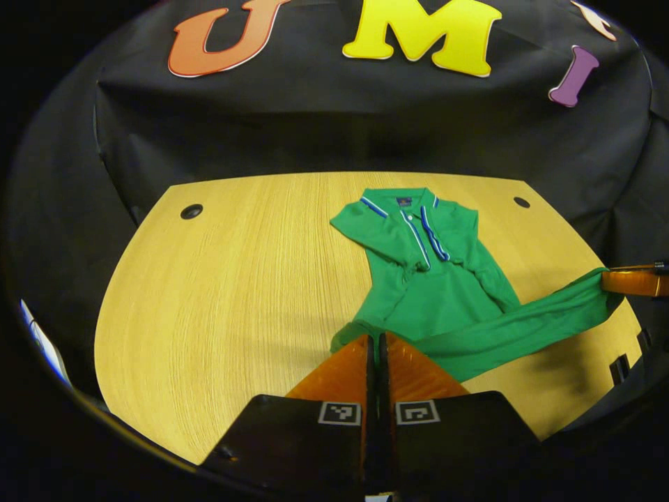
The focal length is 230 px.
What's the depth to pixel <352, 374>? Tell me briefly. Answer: It's 0.087m away.
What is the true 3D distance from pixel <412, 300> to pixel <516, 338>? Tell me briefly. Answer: ~0.134m
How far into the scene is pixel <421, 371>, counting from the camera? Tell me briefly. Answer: It's 0.083m away.
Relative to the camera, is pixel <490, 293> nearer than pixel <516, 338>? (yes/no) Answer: no
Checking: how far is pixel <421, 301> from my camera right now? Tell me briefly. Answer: I'd say 0.229m.
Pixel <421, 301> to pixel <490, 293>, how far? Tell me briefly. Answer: Around 0.093m.
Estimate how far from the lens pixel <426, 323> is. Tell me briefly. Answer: The depth is 0.208m.
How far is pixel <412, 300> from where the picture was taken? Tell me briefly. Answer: Around 0.231m.
